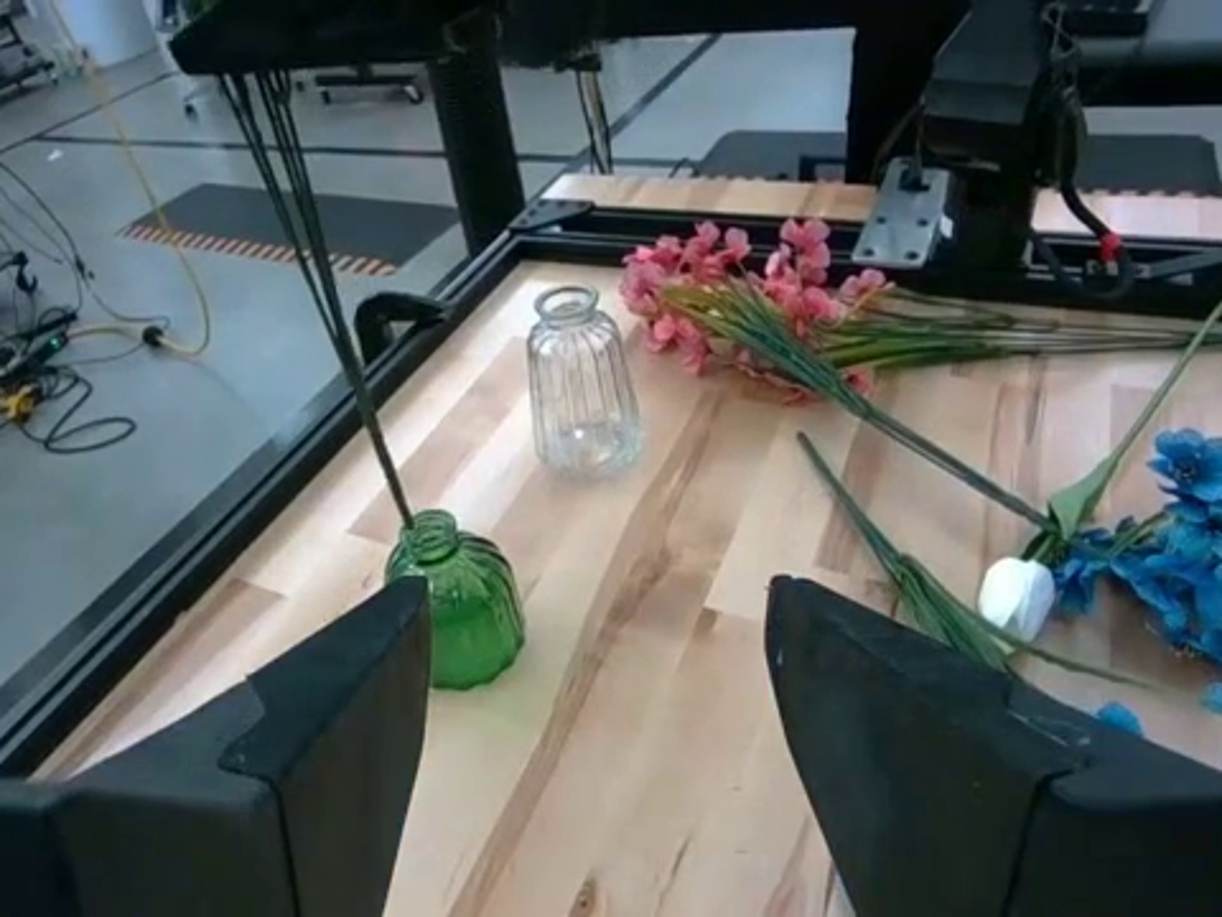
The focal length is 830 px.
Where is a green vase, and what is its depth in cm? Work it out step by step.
Position in the image: (456, 604)
Edge pixels: (420, 510), (495, 678)
Span in the image = sqrt((495 - 420)**2 + (678 - 510)**2) = 184 px
Actual span ~ 9.0 cm
Distance from the camera = focal length * actual span / span in the image = 830 * 9.0 / 184 = 40.6 cm
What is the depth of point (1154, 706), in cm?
33.7
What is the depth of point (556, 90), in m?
3.658
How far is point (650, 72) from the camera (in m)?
3.662
